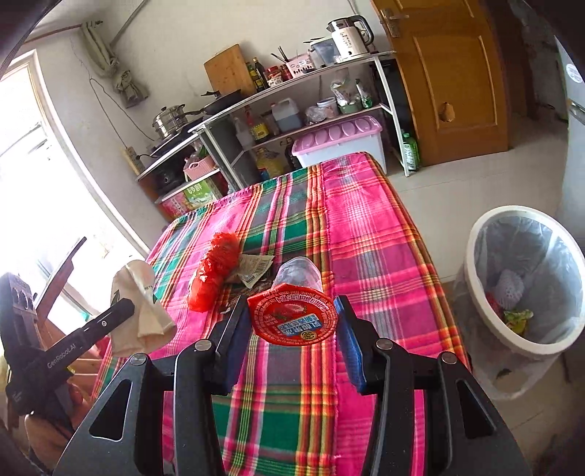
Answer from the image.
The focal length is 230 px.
depth reading for the foil lid located at 293,317	4.3 inches
camera depth of the printed scrap located at 256,269	11.9 inches
viewer distance to the bin located at 472,256	8.6 inches
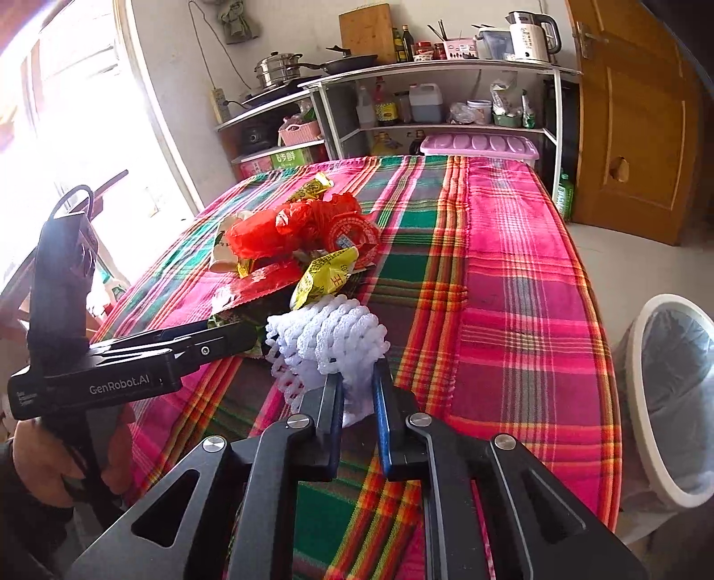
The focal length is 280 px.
depth reading for the lilac box located at 477,147	37.8 inches
camera depth of the point at 557,420	4.2 inches
viewer distance to the point at 538,244	7.9 inches
